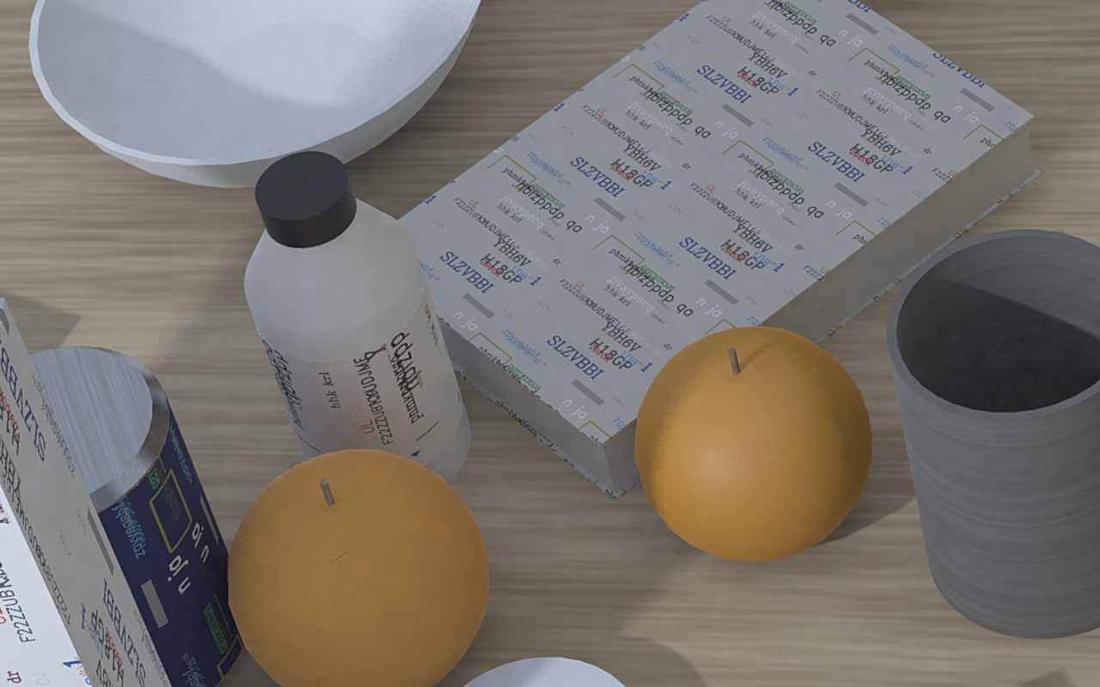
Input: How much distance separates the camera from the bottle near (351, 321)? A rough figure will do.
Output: 4 feet
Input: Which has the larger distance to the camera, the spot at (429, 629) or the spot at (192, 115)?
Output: the spot at (192, 115)
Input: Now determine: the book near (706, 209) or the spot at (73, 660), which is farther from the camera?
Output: the book near (706, 209)
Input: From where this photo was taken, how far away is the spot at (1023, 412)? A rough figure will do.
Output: 4 feet
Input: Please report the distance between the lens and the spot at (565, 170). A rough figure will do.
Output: 4 feet
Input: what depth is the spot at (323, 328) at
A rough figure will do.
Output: 4 feet
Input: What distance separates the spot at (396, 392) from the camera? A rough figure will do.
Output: 4 feet
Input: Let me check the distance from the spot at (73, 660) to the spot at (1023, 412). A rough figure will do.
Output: 1 foot
